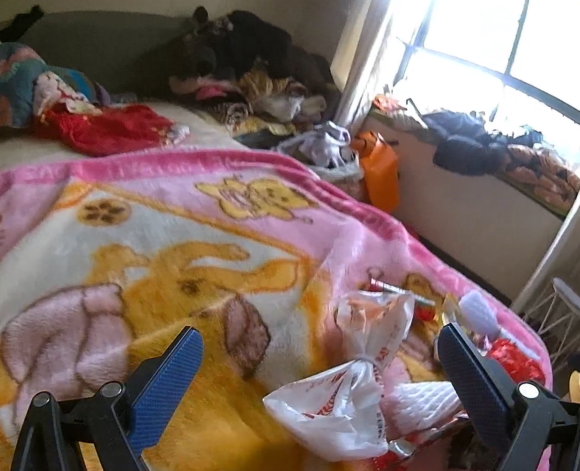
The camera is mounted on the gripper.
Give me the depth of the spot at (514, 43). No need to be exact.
1366mm
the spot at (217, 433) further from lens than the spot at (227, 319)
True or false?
false
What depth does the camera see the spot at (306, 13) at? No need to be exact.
2012mm
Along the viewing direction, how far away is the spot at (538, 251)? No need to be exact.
1100mm
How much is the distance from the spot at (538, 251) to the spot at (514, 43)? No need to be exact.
1725mm
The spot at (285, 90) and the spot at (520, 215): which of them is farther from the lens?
the spot at (285, 90)
